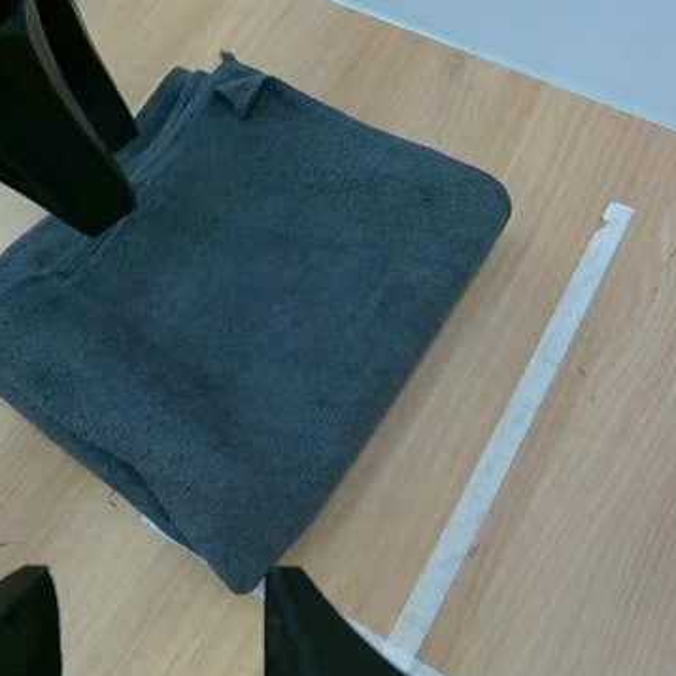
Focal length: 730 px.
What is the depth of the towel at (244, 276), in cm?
34.0
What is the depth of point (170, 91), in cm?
36.9
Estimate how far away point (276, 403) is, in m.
0.308
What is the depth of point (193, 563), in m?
0.298
